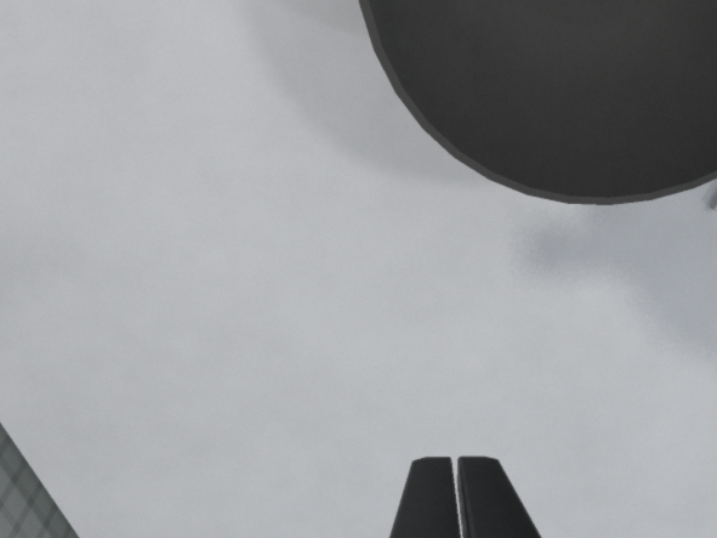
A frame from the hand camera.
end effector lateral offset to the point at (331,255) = 0.039 meters left.
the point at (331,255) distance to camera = 0.335 meters.
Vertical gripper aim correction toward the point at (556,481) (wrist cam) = Down.
